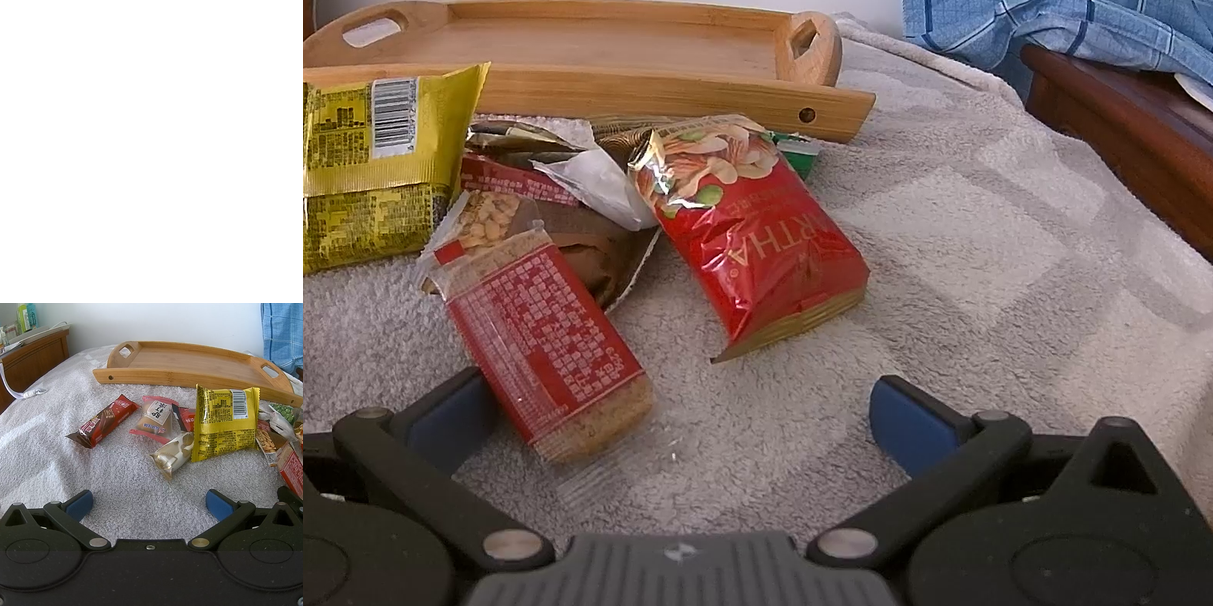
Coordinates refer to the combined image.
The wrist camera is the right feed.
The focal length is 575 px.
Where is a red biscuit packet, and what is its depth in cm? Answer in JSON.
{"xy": [548, 344], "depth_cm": 14.3}
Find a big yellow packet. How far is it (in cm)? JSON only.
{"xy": [370, 168], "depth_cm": 17.9}
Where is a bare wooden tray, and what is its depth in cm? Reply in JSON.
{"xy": [613, 49], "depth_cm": 38.2}
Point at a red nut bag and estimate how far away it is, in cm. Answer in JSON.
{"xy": [755, 244], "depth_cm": 15.2}
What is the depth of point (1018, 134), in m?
0.305
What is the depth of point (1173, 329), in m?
0.174
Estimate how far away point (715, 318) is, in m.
0.171
